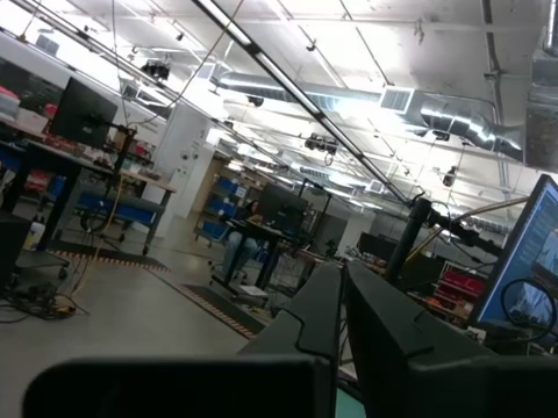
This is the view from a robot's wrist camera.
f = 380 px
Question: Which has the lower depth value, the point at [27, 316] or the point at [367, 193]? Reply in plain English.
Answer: The point at [27, 316] is nearer.

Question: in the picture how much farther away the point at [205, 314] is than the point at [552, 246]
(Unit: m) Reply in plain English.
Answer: Around 2.62 m deeper.

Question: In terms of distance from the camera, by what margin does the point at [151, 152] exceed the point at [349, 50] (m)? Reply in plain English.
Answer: 1.68 m farther.

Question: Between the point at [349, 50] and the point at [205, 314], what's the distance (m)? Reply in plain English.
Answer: Just about 3.08 m.

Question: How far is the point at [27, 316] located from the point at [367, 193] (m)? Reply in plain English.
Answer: I'd say 4.53 m.

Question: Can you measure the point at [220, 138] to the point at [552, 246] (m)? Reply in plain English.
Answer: Approximately 5.56 m.

